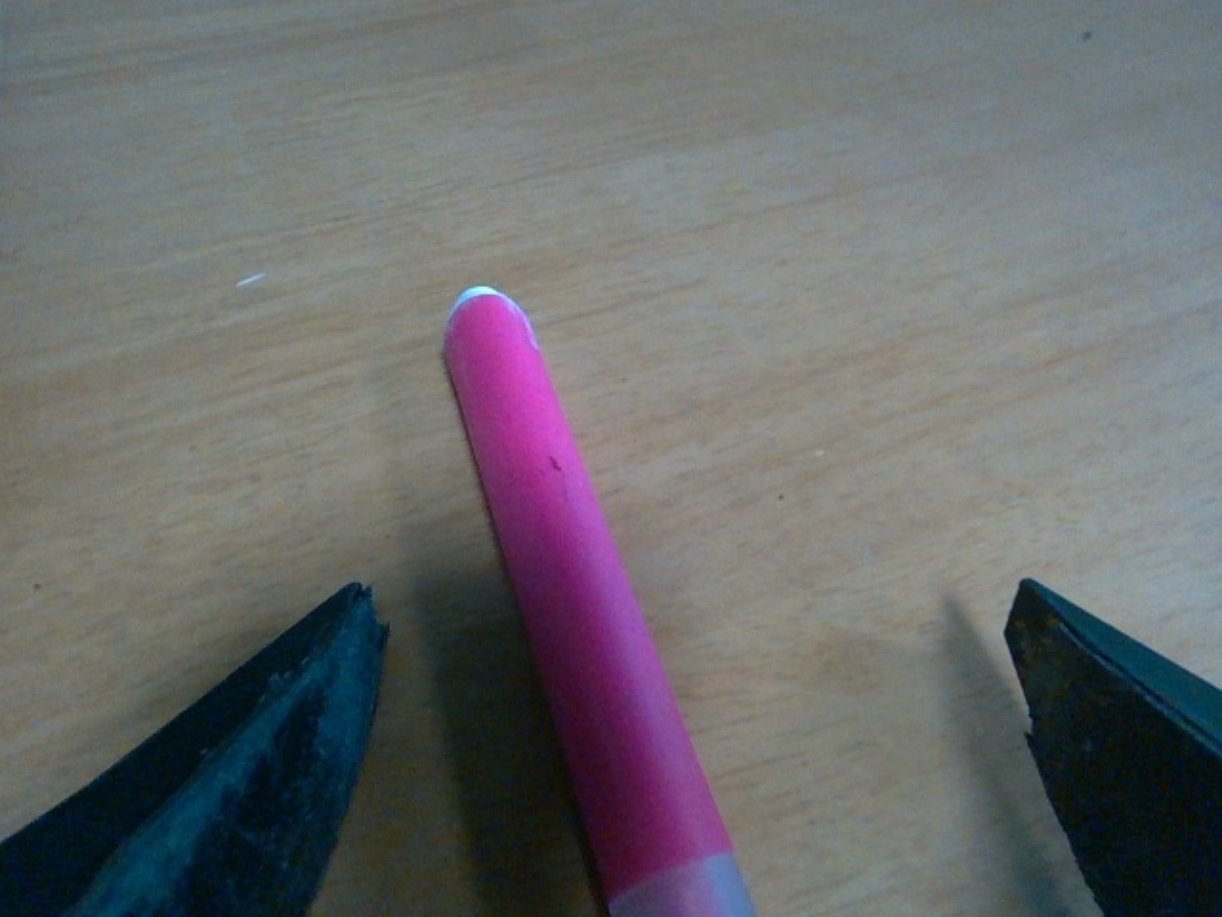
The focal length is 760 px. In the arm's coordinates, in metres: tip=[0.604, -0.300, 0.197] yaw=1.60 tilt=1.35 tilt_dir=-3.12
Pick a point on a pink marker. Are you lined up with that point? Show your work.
Pink marker: at (577, 612)
Spot straight below the gripper: (671, 662)
Error right in the image: about -0.013 m
Error up in the image: about -0.002 m
Image right, in the arm's axes = (cos(yaw), sin(yaw)) = (cos(1.60), sin(1.60)) = (-0.029, 1.000)
Image up, in the arm's axes = (-sin(yaw), cos(yaw)) = (-1.000, -0.029)
Move = error right * image right + error up * image up = -0.013 * (-0.029, 1.000) + (-0.002) * (-1.000, -0.029) = (0.002, -0.013) m
New position = tip + move = (0.604, -0.300) + (0.002, -0.013) = (0.606, -0.313) m
Length of the move = sqrt(0.002^2 + (-0.013)^2) = 0.013 m
Lined up (within 0.02 m)? 0.013 < 0.02, so yes
